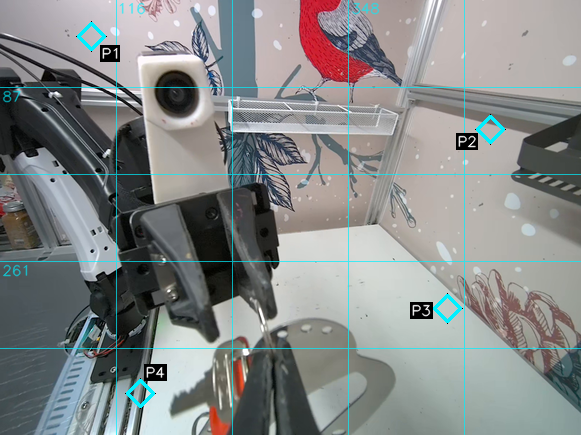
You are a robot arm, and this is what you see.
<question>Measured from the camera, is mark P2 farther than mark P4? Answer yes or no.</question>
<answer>Yes</answer>
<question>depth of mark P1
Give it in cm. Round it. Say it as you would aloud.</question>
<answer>Forty-nine centimetres</answer>
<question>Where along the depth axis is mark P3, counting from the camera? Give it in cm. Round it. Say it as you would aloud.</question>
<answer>Sixty-one centimetres</answer>
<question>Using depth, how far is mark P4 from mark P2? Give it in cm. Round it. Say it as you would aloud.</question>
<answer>Eighty-six centimetres</answer>
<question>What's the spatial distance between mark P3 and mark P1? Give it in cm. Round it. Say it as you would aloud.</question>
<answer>Ninety-nine centimetres</answer>
